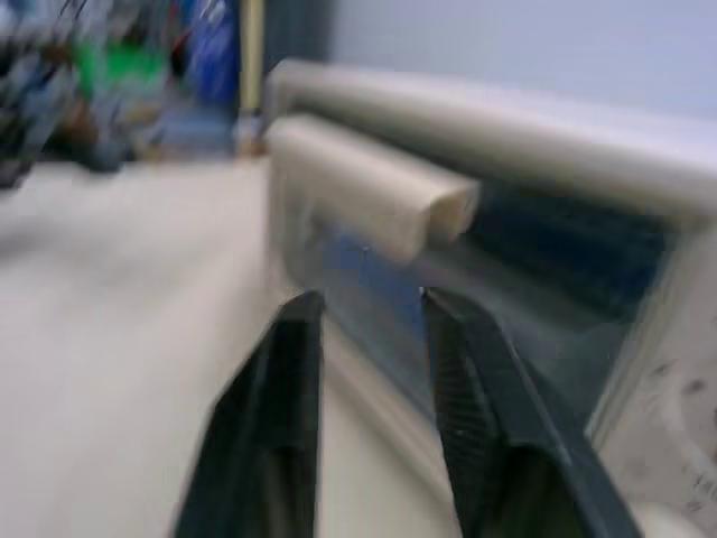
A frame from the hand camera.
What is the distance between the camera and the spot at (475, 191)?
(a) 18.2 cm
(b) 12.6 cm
(a) 18.2 cm
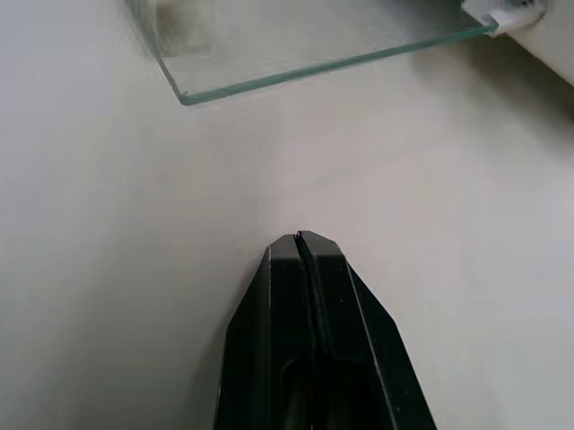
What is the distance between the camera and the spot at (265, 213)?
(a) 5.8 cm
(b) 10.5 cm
(b) 10.5 cm
